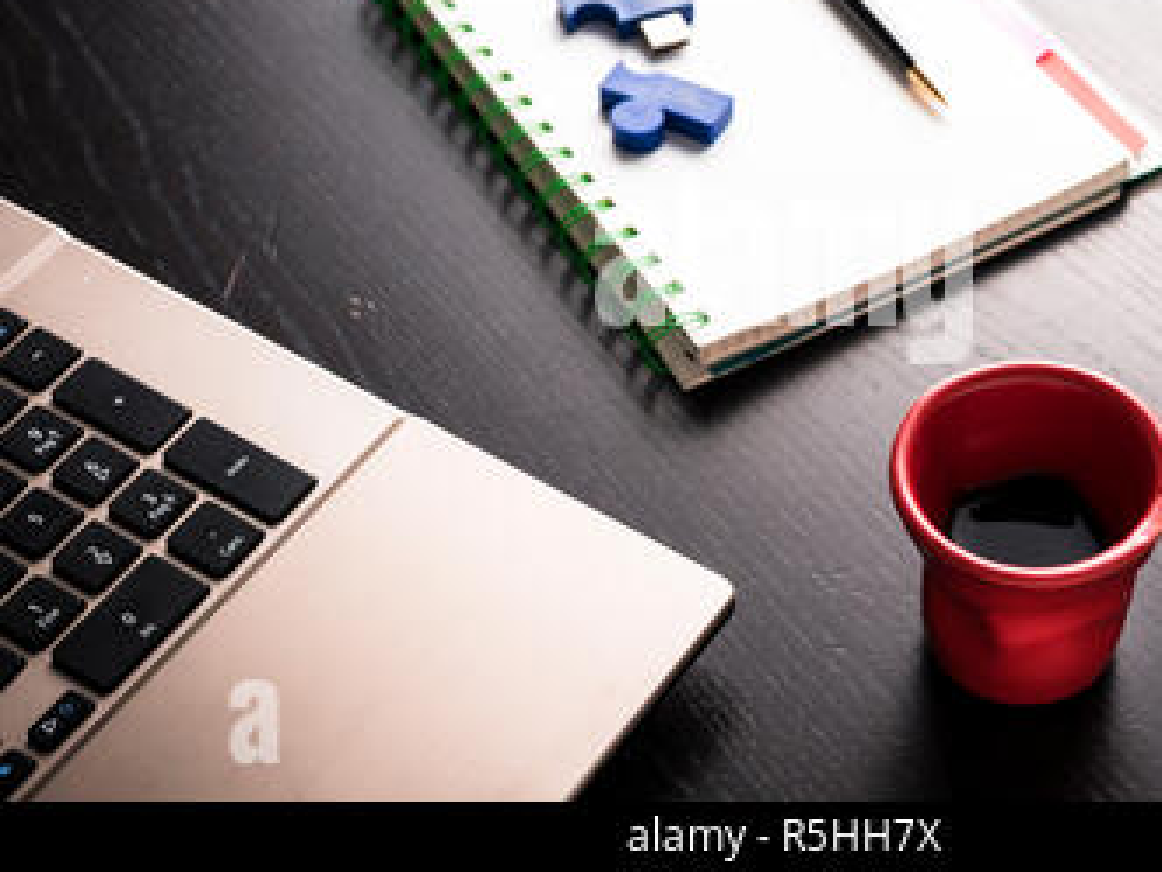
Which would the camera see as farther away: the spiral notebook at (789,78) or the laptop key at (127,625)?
The spiral notebook.
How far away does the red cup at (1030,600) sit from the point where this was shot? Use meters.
0.573 meters.
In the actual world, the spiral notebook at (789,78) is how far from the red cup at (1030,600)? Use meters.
0.218 meters.
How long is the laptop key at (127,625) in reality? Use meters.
0.039 meters.
